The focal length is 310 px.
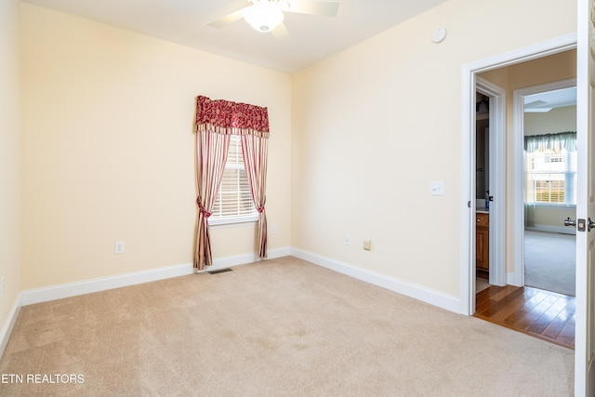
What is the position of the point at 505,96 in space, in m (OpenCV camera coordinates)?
(2.24, -1.10, 3.37)

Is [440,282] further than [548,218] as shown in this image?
No

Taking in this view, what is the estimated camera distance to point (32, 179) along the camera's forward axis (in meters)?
2.87

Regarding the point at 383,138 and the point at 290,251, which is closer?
the point at 383,138

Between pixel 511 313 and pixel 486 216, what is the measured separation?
1314mm

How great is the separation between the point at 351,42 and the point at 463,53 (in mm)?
1322

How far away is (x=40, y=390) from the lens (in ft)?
5.50

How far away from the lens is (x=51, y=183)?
9.73 ft

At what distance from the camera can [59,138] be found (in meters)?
2.99

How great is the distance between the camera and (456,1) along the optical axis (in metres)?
2.67

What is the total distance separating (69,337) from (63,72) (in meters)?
2.42

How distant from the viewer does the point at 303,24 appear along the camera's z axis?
10.3 ft

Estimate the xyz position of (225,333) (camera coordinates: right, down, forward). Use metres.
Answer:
(-0.54, 1.01, 2.34)

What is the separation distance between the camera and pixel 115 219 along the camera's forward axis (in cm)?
331

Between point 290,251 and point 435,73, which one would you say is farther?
point 290,251

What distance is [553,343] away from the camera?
2191 mm

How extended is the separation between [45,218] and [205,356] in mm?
2175

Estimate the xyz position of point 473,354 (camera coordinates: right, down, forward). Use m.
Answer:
(1.15, 1.02, 2.04)

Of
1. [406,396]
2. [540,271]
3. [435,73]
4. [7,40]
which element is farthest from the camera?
[540,271]

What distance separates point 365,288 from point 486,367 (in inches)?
58.1

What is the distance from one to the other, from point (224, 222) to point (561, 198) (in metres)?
7.63

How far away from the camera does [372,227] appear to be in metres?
3.50

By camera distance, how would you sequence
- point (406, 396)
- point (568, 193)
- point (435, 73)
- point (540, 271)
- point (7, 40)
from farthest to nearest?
point (568, 193), point (540, 271), point (435, 73), point (7, 40), point (406, 396)
